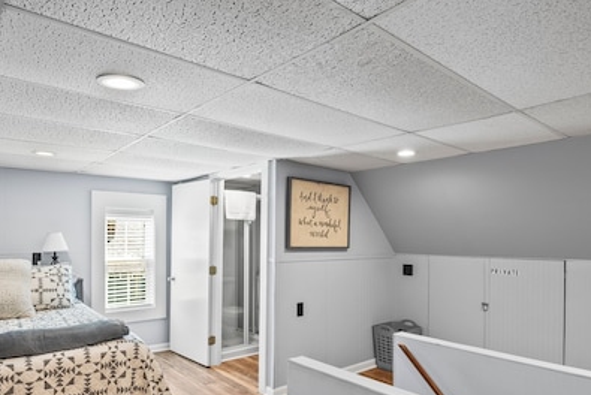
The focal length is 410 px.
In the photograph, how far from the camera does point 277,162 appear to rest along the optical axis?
3.72m

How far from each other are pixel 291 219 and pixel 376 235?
4.11 feet

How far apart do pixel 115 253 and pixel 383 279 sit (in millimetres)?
3094

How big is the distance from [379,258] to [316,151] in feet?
5.87

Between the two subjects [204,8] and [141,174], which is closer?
[204,8]

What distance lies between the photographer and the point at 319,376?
1.90 metres

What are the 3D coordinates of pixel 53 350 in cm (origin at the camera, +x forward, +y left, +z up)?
(228, 143, -90)

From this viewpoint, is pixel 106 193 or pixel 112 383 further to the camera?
pixel 106 193

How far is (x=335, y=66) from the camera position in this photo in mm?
1682

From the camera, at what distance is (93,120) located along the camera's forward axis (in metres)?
2.36

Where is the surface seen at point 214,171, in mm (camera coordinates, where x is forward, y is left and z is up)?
(4387, 877, 266)

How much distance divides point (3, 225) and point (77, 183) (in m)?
0.82

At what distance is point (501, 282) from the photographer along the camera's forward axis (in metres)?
3.87

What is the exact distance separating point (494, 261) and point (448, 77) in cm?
269

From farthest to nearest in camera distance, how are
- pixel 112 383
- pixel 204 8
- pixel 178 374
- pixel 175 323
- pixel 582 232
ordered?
1. pixel 175 323
2. pixel 178 374
3. pixel 582 232
4. pixel 112 383
5. pixel 204 8

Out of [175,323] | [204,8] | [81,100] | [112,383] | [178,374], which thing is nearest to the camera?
[204,8]

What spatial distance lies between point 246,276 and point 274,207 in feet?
6.24

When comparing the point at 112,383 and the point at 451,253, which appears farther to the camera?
the point at 451,253

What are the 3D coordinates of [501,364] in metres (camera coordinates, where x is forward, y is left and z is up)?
(2.17, -1.09, -0.89)

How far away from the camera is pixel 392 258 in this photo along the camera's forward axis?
4727mm

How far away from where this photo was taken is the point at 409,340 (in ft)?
8.36

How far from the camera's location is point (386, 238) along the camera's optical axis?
466 centimetres

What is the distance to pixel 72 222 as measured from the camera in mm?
4351
